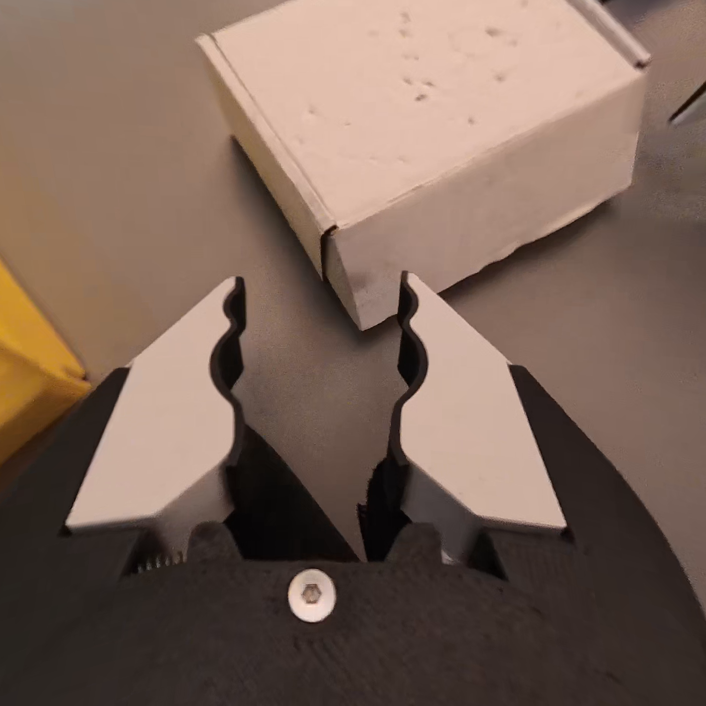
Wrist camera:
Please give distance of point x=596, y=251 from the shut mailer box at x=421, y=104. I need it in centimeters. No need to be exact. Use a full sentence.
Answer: Measured point to point, point x=596, y=251 and the shut mailer box at x=421, y=104 are 12 centimeters apart.
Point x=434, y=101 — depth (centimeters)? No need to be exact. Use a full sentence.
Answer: The depth of point x=434, y=101 is 15 centimeters.
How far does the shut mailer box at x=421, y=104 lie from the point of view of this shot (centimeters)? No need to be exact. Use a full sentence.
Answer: The shut mailer box at x=421, y=104 appears at a camera distance of 15 centimeters.
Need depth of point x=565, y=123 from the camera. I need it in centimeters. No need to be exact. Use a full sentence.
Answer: The depth of point x=565, y=123 is 16 centimeters.
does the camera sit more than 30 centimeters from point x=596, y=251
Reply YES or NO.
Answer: NO
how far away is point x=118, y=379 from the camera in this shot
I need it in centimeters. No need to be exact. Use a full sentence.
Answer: Point x=118, y=379 is at a depth of 9 centimeters.
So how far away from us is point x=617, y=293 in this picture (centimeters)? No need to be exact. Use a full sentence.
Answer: The camera sees point x=617, y=293 at a depth of 20 centimeters.
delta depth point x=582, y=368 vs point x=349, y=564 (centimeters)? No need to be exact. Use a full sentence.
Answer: Seen from the camera, point x=582, y=368 lies further off than point x=349, y=564 by about 14 centimeters.
